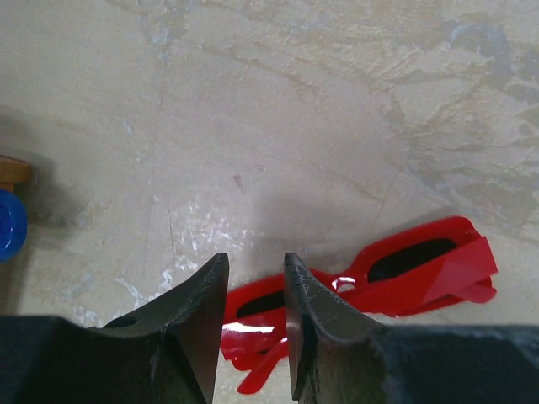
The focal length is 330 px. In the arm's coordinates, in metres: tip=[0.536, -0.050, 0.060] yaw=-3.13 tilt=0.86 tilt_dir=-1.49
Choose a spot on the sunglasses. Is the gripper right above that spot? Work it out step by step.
Sunglasses: at (421, 269)
Spot straight below the gripper: (264, 250)
Error right in the picture ≈ 0.078 m
Error up in the picture ≈ -0.006 m
Picture right, in the arm's axes = (cos(yaw), sin(yaw)) = (cos(-3.13), sin(-3.13)) = (-1.000, -0.012)
Picture up, in the arm's axes = (-sin(yaw), cos(yaw)) = (0.012, -1.000)
Move = error right · picture right + error up · picture up = 0.078 · (-1.000, -0.012) + (-0.006) · (0.012, -1.000) = (-0.078, 0.005) m
New position = tip + move = (0.536, -0.050) + (-0.078, 0.005) = (0.458, -0.045) m
Distance to move = √((-0.078)² + 0.005²) = 0.078 m
Lined up (within 0.02 m)? 0.078 ≥ 0.02, so no
